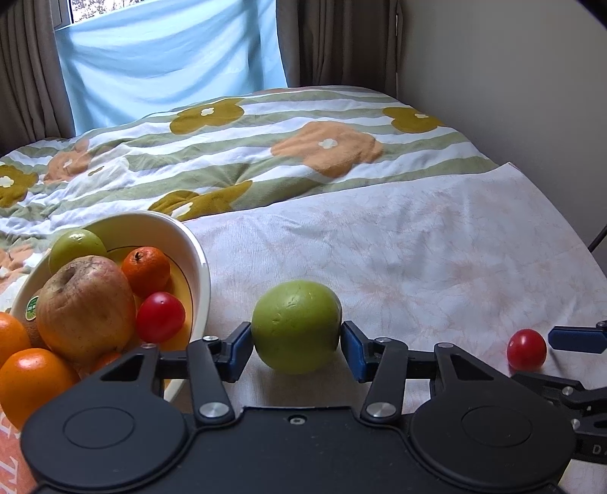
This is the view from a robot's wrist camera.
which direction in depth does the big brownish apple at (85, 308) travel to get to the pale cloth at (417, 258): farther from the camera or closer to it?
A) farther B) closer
A
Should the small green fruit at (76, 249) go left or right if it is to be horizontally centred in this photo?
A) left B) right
B
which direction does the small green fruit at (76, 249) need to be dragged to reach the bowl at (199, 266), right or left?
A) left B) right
B
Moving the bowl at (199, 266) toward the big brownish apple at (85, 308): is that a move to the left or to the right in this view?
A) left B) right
A
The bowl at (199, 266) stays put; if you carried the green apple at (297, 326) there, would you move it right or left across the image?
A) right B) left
B
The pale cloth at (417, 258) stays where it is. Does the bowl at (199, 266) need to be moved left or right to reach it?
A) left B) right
B
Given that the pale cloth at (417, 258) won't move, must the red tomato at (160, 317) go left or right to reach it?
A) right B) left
A
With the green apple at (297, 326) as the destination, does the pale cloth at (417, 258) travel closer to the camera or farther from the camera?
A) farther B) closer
B
